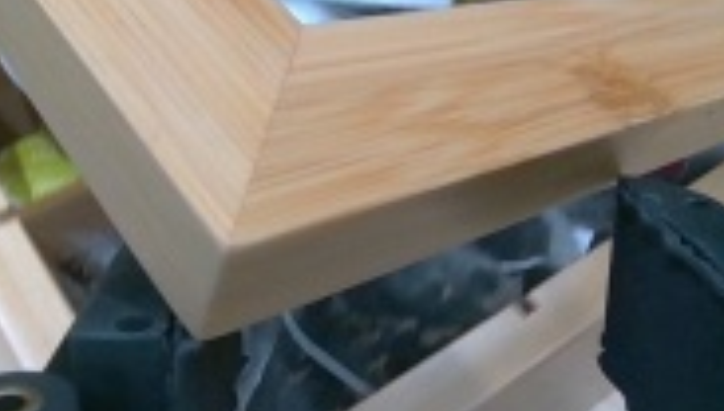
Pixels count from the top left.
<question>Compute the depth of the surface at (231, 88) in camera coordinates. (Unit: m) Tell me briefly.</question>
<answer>Looking through the camera, the surface at (231, 88) is about 0.083 m away.</answer>
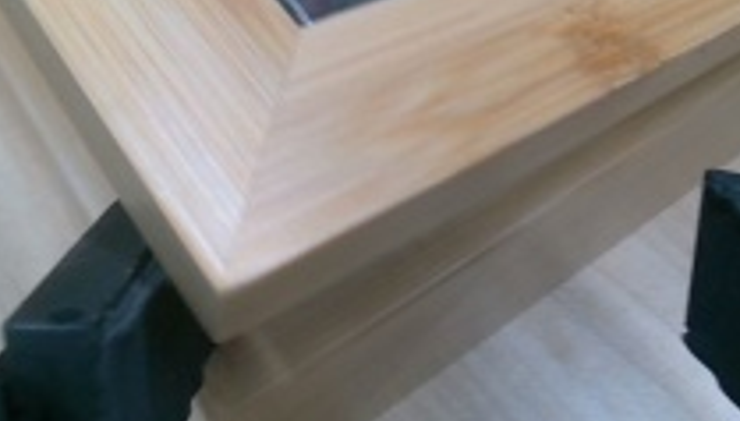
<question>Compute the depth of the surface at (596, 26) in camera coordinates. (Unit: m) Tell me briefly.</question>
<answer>Looking through the camera, the surface at (596, 26) is about 0.084 m away.</answer>
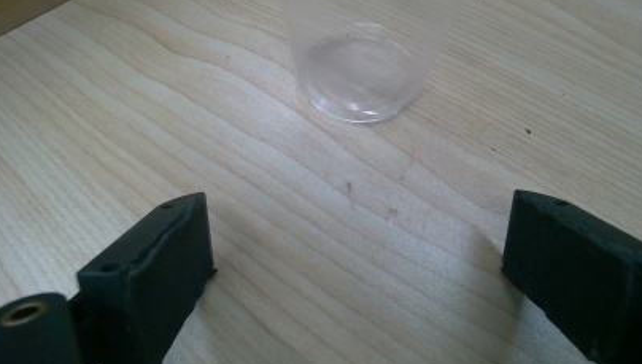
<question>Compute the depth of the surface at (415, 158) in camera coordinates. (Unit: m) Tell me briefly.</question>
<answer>Looking through the camera, the surface at (415, 158) is about 0.115 m away.</answer>
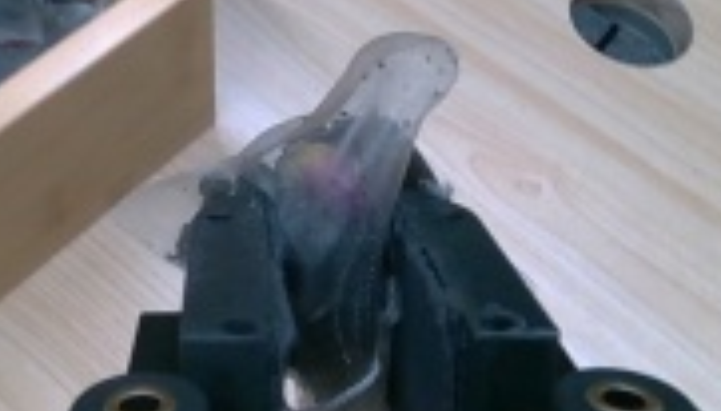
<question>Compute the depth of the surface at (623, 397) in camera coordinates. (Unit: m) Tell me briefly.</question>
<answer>Looking through the camera, the surface at (623, 397) is about 0.074 m away.</answer>
